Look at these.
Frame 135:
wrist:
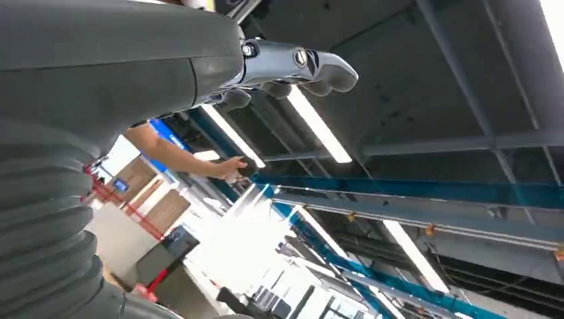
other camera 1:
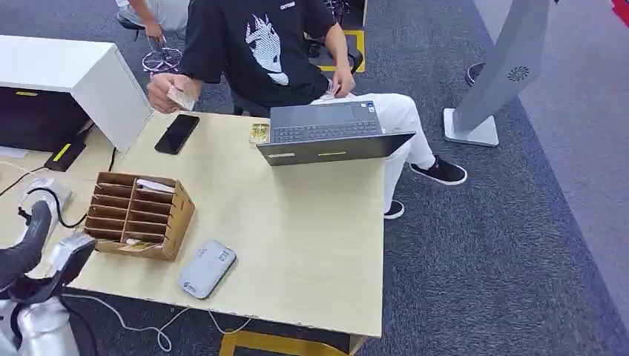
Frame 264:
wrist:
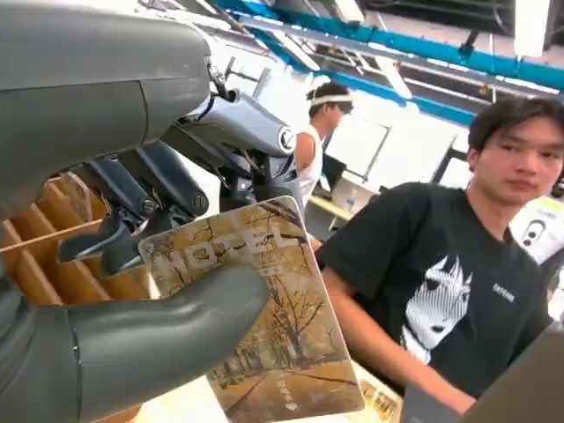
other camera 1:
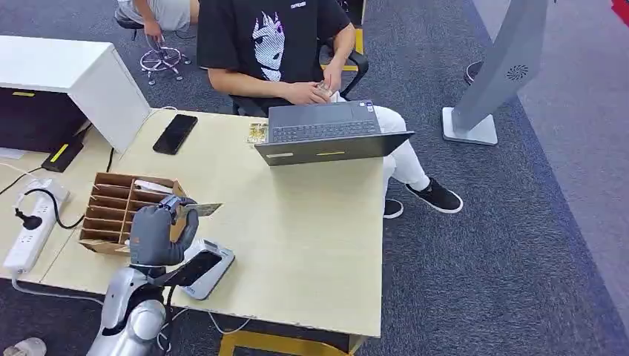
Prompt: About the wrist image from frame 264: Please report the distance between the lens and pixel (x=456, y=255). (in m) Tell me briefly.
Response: 0.74 m or so.

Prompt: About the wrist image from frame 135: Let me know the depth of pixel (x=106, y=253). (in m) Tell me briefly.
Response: I'd estimate 1.63 m.

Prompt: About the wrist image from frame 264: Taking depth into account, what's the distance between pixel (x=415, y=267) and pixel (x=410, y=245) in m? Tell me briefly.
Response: Roughly 0.04 m.

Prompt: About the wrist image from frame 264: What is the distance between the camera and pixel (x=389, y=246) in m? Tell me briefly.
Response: 0.75 m from the camera.

